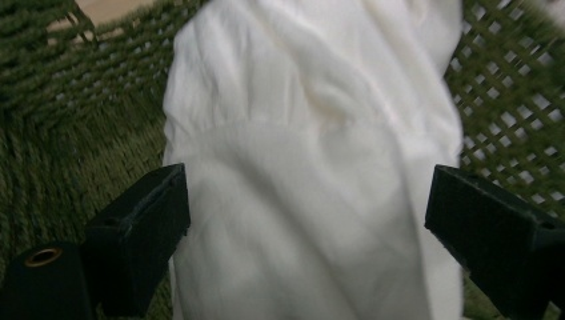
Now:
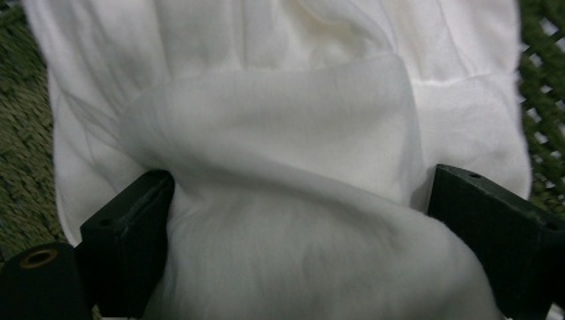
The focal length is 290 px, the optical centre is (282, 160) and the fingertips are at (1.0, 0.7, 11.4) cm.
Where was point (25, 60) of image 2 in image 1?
[151, 108]
